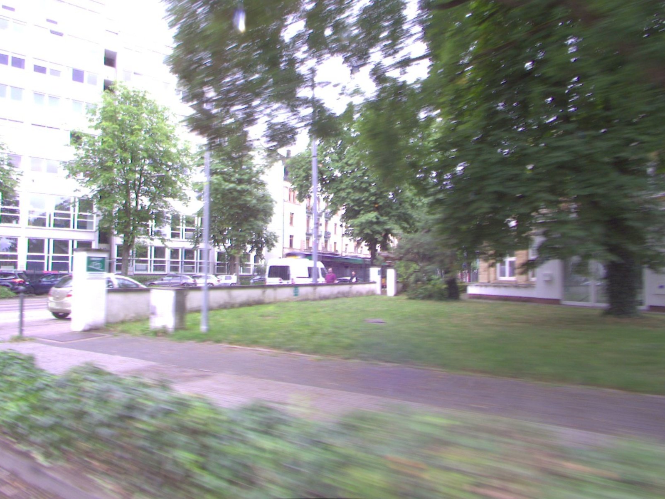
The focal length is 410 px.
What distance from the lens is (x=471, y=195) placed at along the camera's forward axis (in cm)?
919

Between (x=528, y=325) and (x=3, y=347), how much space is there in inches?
455

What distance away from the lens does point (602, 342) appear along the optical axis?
7628mm

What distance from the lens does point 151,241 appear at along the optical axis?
43399 millimetres

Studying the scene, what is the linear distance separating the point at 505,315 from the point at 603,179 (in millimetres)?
5795

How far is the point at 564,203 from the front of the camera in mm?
9615

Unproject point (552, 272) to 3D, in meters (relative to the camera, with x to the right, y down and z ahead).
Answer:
(10.32, 1.05, 19.49)

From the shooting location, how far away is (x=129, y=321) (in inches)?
406

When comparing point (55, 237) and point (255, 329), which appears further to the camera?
point (55, 237)

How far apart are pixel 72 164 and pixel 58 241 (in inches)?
346

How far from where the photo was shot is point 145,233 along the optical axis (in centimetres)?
3631

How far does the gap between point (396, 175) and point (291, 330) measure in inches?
153

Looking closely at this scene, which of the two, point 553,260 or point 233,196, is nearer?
point 553,260

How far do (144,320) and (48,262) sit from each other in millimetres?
31434

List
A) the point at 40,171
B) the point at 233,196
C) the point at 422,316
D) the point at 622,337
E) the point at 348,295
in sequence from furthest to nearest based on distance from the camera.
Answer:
1. the point at 40,171
2. the point at 348,295
3. the point at 233,196
4. the point at 422,316
5. the point at 622,337

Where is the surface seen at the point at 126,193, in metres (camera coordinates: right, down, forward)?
(-15.20, -3.96, 29.64)

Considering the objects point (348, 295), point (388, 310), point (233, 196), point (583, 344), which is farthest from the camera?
point (348, 295)

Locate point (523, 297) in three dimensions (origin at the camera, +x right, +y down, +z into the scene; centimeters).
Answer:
(959, 232, 2078)

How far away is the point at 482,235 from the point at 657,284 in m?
10.5

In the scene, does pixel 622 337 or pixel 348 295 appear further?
pixel 348 295

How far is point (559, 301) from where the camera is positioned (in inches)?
755

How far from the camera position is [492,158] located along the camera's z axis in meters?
8.88

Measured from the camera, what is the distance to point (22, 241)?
33781 mm
